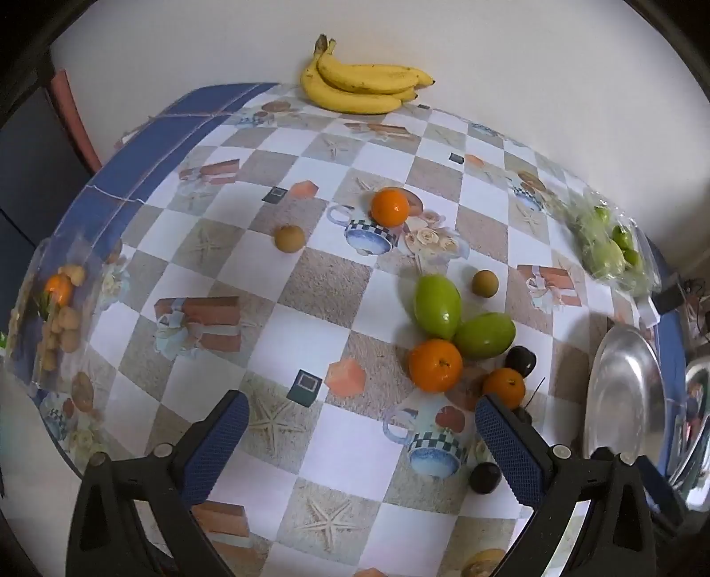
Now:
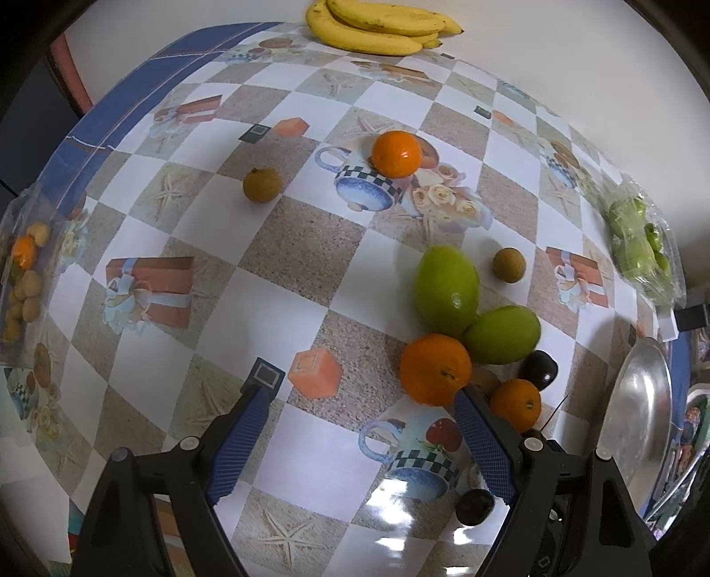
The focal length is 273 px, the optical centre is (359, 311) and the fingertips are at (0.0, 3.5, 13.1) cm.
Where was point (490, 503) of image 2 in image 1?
[497, 473]
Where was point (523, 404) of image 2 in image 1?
[507, 385]
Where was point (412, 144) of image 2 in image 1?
[401, 200]
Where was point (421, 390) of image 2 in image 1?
[427, 384]
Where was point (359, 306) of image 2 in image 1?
[373, 326]
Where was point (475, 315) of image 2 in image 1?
[461, 323]
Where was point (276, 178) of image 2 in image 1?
[298, 233]
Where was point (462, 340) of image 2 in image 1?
[453, 342]
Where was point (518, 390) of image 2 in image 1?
[502, 376]
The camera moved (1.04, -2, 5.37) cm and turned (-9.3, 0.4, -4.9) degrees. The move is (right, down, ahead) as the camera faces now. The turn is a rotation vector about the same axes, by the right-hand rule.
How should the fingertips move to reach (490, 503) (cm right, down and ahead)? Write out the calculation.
In image 1: (497, 473)
Lens distortion: too large to triangulate
Depth ≈ 12.8 cm
Right of the camera ≈ 8.4 cm
Down from the camera ≈ 12.2 cm
Offset = (right, down, depth) − fingertips = (8.4, 12.2, 12.8) − (0.0, 3.5, 13.1) = (8.4, 8.7, -0.3) cm
Is that point where the fingertips would close? no
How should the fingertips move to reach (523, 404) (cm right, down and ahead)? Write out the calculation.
In image 1: (507, 385)
Lens distortion: noticeable, but triangulation still works here
Corrected for the turn = (507, 385) rotated by (9.3, -0.4, 4.9) degrees = (495, 351)
Disparity in y = 351 − 404 = -53 px
Pixels from centre = 351 − 311 = 40 px
Depth = (focal length × move down − pixels from centre × move ahead) ÷ disparity = (273 × (-2) − 40 × 5.37) ÷ (-53) = (-546 − 214.8) ÷ (-53) = -760.8 ÷ (-53) = 14.4 cm
Right of the camera ≈ 10.4 cm
Down from the camera ≈ 5.9 cm
Offset = (right, down, depth) − fingertips = (10.4, 5.9, 14.4) − (0.0, 3.5, 13.1) = (10.4, 2.4, 1.3) cm
Is that point where the fingertips would close? no
